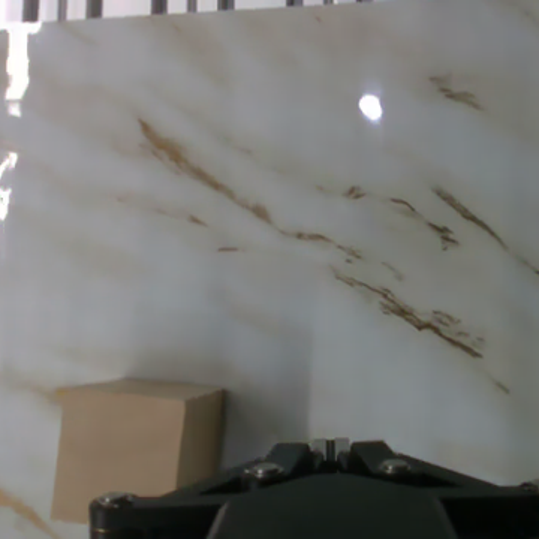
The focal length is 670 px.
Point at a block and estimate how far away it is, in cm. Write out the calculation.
Position in the image: (136, 446)
Edge pixels: (59, 449), (221, 456)
Size in pixels = √((221 - 59)² + (456 - 449)²) = 162 px
Actual size ≈ 7.7 cm
Depth = focal length · actual size / size in pixels = 670 · 7.7 / 162 = 31.8 cm
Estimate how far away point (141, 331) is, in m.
0.358
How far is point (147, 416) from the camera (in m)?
0.295
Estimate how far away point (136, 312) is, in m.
0.359
